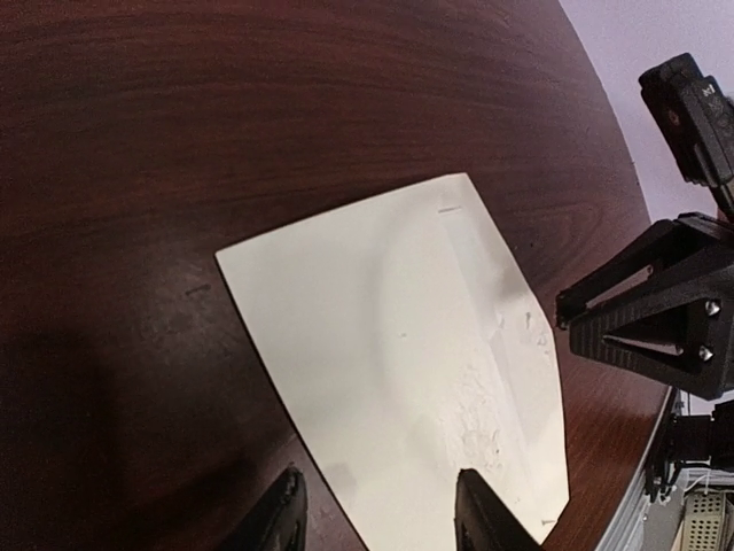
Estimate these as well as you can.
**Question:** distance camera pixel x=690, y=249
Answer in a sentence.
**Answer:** From the viewpoint of this photo, pixel x=690, y=249 is 14.3 cm away.

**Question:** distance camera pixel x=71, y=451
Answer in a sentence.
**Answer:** From the viewpoint of this photo, pixel x=71, y=451 is 7.8 cm away.

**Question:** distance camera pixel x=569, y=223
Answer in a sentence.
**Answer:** From the viewpoint of this photo, pixel x=569, y=223 is 26.9 cm away.

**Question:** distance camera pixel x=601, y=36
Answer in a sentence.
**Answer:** From the viewpoint of this photo, pixel x=601, y=36 is 47.8 cm away.

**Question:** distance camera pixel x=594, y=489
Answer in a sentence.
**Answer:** From the viewpoint of this photo, pixel x=594, y=489 is 24.8 cm away.

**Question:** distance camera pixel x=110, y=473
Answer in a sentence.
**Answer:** From the viewpoint of this photo, pixel x=110, y=473 is 8.3 cm away.

